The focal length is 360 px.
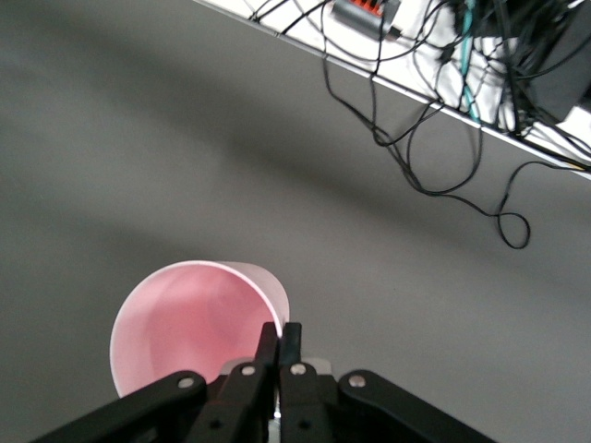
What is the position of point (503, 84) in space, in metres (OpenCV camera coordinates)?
(0.329, -0.222, 0.566)

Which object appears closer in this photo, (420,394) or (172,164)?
(172,164)

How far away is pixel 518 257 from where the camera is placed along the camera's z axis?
594 millimetres

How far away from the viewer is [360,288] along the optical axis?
0.582 metres

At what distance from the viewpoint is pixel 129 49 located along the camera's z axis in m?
0.545

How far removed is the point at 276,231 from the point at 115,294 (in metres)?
0.275

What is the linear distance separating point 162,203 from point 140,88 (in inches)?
7.13

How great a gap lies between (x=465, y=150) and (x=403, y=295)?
0.258m

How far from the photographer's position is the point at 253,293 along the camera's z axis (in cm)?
22.3

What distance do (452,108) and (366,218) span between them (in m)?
0.226

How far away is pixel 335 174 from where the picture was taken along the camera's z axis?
570 millimetres

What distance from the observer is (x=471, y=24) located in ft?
1.762

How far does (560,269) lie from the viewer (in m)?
0.598

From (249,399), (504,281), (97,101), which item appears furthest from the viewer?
(504,281)

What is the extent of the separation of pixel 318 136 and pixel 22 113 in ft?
1.494

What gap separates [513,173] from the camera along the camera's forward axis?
0.585 m

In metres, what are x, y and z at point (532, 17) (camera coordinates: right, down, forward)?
(0.344, -0.303, 0.520)

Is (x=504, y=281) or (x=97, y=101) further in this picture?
(x=504, y=281)

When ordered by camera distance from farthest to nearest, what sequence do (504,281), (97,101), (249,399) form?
(504,281), (97,101), (249,399)

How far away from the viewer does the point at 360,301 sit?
22.97 inches

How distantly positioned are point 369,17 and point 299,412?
0.582m

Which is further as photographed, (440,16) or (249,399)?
(440,16)

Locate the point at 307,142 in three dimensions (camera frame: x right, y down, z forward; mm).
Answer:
(14, -127, 565)
